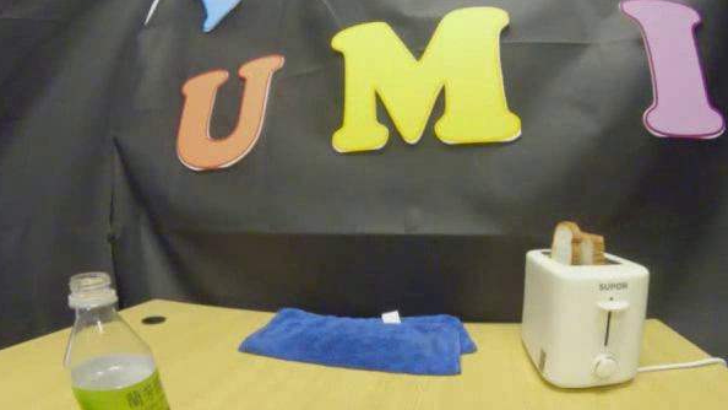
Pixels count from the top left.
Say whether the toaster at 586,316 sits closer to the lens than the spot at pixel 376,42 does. Yes.
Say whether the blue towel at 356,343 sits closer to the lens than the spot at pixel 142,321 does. Yes.
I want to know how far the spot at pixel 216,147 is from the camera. That's 100.7 centimetres.
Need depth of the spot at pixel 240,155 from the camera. I'd say 95.9 centimetres.
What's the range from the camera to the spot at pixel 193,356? I'd estimate 56.9 centimetres.
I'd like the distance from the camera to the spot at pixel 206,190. It's 100.1 centimetres away.
